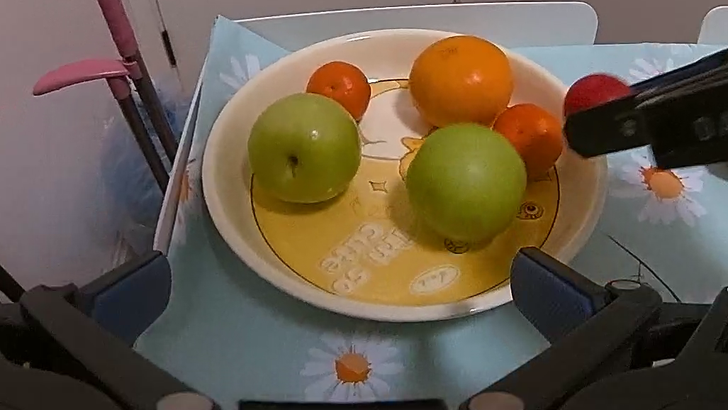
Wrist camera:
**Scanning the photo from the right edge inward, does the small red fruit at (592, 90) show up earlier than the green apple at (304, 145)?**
yes

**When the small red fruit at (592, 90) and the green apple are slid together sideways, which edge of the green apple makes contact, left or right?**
right

